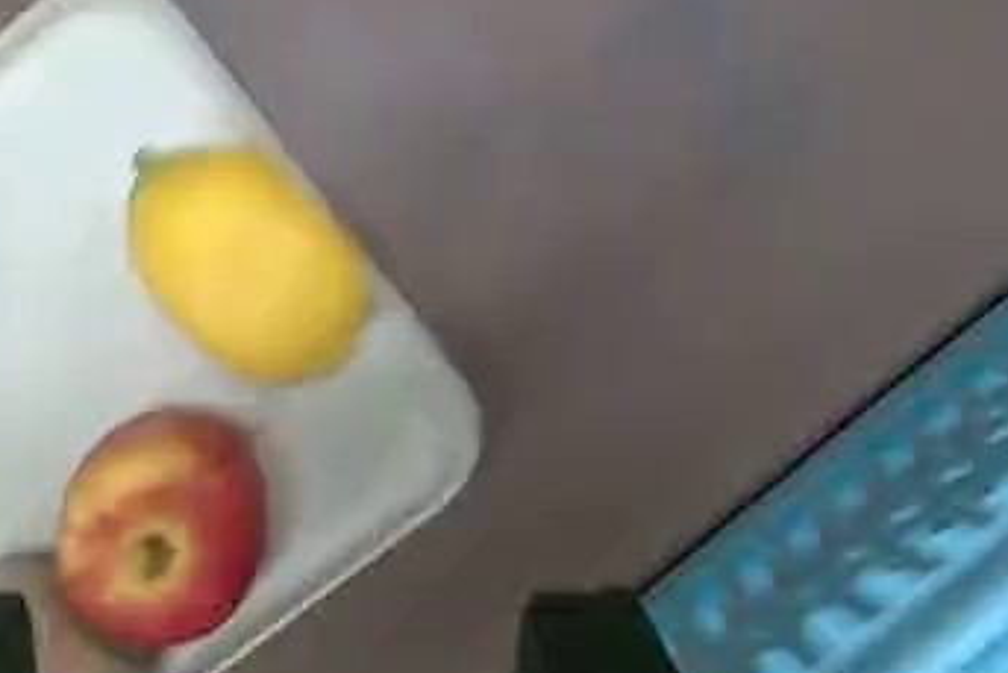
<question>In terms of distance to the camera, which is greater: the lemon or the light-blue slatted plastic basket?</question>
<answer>The lemon.</answer>
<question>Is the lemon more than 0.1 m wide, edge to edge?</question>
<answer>No.</answer>
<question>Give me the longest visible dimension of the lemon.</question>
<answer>0.091 m.</answer>
